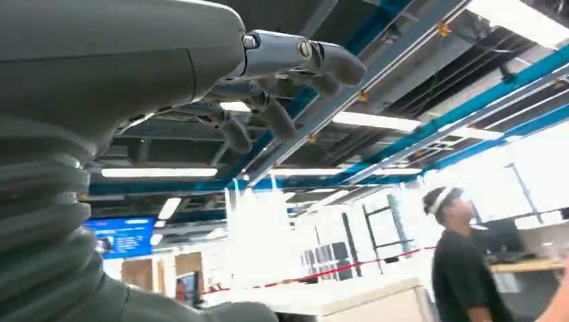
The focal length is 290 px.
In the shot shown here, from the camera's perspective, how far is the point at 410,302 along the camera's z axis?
47.0cm

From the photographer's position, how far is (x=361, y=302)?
43.9 centimetres

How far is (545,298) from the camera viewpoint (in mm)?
1981
